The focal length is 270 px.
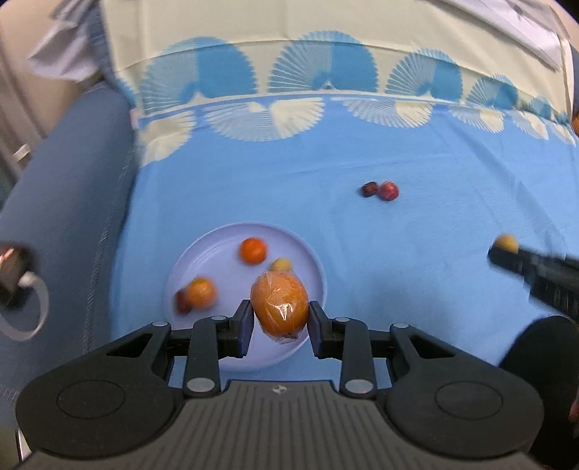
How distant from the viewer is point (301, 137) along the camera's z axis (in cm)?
51.1

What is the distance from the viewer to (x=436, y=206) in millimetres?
404

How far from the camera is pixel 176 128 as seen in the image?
546mm

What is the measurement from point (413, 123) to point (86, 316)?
723mm

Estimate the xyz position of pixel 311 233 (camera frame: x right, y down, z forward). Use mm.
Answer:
(43, -14, 391)

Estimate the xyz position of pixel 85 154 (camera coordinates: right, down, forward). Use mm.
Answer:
(-325, -145, 340)

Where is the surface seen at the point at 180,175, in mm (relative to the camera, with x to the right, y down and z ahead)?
(-192, -128, 476)

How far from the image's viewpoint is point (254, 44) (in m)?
0.466

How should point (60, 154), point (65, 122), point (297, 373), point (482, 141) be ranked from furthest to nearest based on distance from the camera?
point (482, 141) > point (65, 122) > point (60, 154) > point (297, 373)

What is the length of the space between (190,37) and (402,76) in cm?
51.9

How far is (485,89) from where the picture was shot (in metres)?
0.562

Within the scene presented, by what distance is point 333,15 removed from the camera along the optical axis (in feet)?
1.411

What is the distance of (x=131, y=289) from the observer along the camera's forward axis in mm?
340

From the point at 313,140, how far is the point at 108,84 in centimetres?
50.6

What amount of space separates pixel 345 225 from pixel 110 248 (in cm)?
37.0

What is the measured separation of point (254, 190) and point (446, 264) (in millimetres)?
326

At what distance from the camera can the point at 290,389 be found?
6.0cm

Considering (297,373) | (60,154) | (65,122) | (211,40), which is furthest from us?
(211,40)

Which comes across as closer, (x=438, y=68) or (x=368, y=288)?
(x=368, y=288)

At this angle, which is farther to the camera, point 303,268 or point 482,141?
point 482,141

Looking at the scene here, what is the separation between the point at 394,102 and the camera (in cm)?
57.8

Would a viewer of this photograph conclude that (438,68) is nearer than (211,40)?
No

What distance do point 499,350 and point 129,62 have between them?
87.0 centimetres
